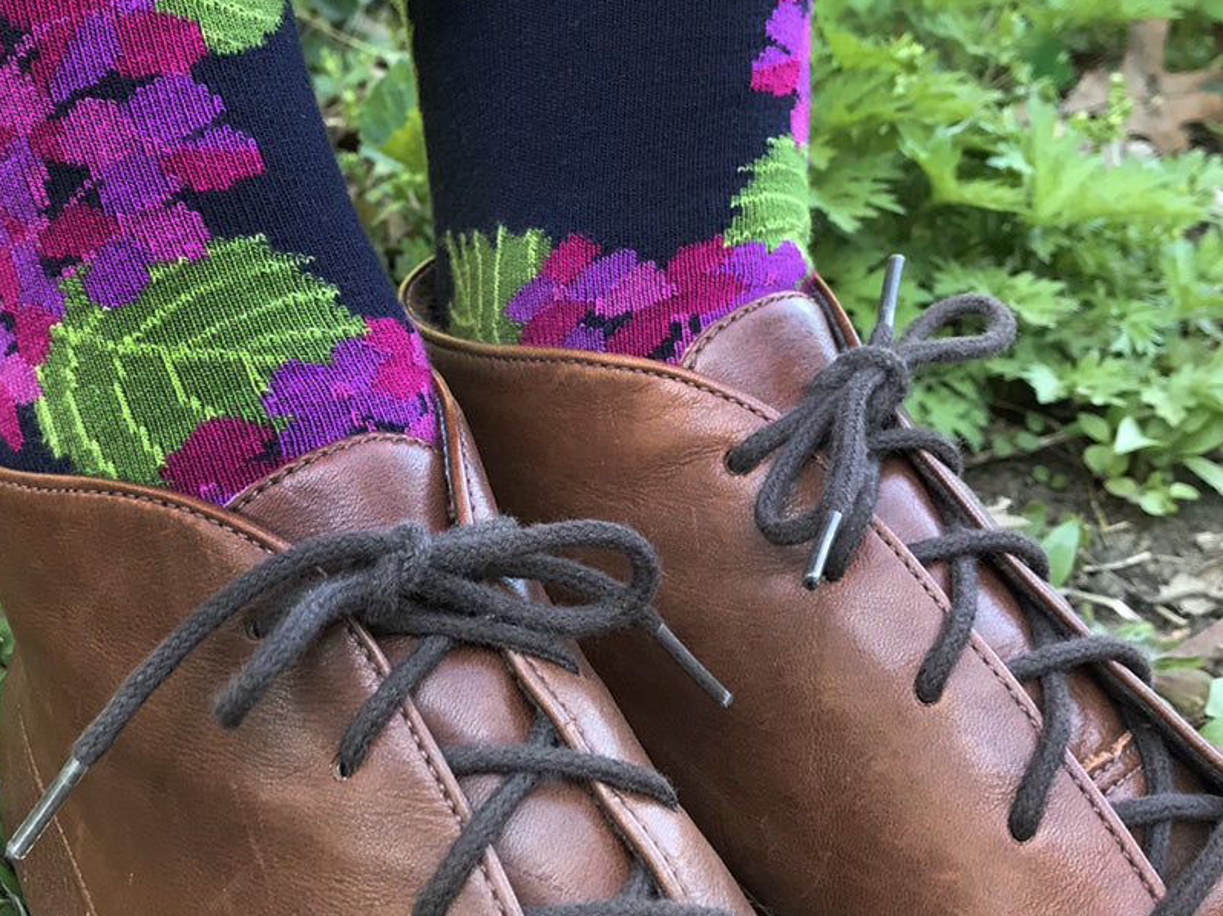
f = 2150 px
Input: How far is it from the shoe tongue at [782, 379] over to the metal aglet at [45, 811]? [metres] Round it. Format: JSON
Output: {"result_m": 0.17}
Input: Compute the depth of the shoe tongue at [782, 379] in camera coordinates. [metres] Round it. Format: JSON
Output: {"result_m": 0.43}
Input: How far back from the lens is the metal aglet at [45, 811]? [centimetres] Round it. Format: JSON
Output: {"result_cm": 37}
